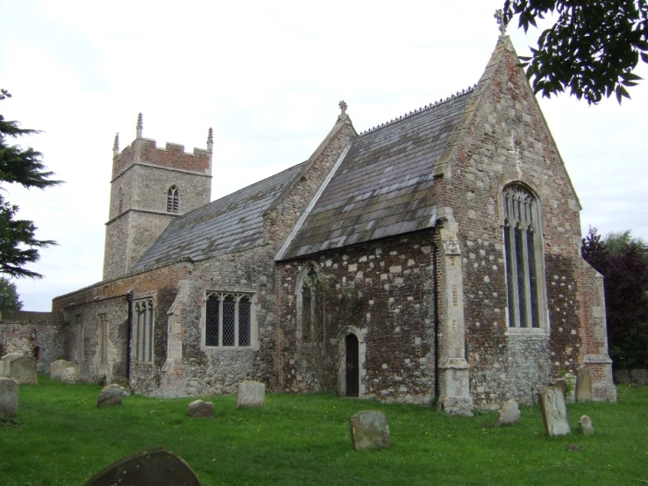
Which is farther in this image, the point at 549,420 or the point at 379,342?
the point at 379,342

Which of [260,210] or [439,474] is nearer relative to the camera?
[439,474]

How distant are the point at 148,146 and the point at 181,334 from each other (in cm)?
2029

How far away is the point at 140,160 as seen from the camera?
3512 cm

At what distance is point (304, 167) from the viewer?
21.4 metres

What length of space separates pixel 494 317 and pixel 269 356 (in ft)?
24.5

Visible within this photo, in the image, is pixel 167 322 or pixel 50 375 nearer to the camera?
pixel 167 322

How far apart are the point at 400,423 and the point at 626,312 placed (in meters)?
17.1

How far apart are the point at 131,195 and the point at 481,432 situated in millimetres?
27964

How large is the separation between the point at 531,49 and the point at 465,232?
27.2 feet

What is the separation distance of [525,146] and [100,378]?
1705 centimetres

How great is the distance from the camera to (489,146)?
1658cm

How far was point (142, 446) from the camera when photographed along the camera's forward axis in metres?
10.0

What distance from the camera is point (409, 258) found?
1538cm

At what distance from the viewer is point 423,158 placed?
17625 millimetres

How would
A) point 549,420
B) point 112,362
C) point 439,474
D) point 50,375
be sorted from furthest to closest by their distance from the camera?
point 50,375, point 112,362, point 549,420, point 439,474

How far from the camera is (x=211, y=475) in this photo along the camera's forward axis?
8.44 m

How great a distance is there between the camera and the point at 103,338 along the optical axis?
24531 mm

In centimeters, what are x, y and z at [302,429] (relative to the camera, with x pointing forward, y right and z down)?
(1187, -43, 362)

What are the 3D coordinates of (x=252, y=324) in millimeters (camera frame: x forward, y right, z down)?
(19266, -2270, 2561)

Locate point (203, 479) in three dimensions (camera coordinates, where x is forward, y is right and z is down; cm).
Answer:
(819, -161, 317)

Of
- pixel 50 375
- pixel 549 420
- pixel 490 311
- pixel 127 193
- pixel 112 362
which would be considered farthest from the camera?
pixel 127 193

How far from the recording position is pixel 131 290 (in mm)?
21359
